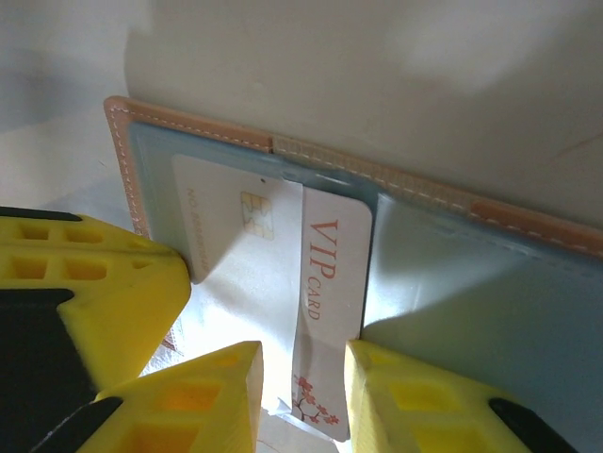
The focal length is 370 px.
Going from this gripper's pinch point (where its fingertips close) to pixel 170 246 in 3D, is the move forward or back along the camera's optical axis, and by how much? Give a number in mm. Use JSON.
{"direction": "forward", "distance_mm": 27}

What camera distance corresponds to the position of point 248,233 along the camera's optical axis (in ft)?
0.318

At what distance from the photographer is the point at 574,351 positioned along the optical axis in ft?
0.215

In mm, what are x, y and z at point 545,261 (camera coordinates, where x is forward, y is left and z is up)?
(62, -41, -6)

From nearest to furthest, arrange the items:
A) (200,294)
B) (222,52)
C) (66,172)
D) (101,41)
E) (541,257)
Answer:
(541,257), (222,52), (101,41), (200,294), (66,172)

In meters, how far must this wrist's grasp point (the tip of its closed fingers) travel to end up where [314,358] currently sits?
0.012

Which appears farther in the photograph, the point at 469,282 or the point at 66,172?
the point at 66,172

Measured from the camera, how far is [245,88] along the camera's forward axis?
0.083 metres

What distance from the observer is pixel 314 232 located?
8.5 centimetres

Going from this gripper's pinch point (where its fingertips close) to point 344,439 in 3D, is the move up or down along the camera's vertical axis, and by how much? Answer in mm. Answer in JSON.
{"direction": "down", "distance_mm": 34}

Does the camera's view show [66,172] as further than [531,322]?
Yes

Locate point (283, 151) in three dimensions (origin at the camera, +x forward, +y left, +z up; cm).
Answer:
(8.4, 0.4, 1.7)

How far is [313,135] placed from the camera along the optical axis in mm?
79

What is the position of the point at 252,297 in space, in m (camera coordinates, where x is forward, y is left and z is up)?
(0.108, 0.014, -0.021)

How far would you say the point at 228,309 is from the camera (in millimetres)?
118

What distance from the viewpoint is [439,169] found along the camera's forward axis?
67 millimetres

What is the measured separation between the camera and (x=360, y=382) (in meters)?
0.074

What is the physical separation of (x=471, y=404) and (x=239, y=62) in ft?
0.264

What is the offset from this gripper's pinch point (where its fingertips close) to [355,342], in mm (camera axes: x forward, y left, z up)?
(-6, -12, 6)

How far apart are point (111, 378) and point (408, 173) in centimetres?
8.4

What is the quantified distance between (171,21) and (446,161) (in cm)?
7.0

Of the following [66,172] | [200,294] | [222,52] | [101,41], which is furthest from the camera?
[66,172]

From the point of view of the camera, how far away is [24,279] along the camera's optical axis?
8.2 centimetres

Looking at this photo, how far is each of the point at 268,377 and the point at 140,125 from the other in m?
0.088

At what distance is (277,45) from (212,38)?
18 mm

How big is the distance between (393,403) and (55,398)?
2.99 inches
